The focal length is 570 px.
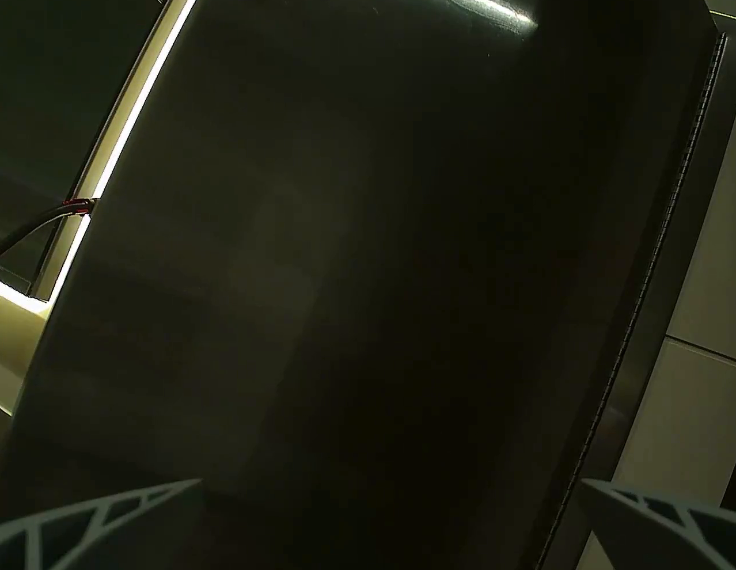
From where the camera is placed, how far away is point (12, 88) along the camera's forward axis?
2.401 ft

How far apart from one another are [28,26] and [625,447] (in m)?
0.92

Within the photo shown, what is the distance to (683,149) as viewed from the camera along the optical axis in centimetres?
45.9

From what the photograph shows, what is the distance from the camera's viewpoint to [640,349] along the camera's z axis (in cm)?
43.3

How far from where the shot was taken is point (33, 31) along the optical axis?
0.75 meters

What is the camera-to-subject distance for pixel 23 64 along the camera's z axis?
737 mm

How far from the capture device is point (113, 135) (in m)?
0.62

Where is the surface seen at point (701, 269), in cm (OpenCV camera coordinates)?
(27.2, -1.6, 43.4)

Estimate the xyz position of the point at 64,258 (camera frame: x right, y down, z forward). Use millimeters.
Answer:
(-335, -32, 609)

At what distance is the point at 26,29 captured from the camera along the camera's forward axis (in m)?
0.76

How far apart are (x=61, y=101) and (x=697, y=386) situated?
0.76m

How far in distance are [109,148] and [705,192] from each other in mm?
597

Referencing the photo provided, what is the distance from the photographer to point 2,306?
68.3 cm

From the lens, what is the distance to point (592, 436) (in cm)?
42.9

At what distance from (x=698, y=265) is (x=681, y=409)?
0.394ft

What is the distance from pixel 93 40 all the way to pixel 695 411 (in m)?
0.78

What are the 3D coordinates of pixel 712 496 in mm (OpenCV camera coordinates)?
(266, 160, 389)
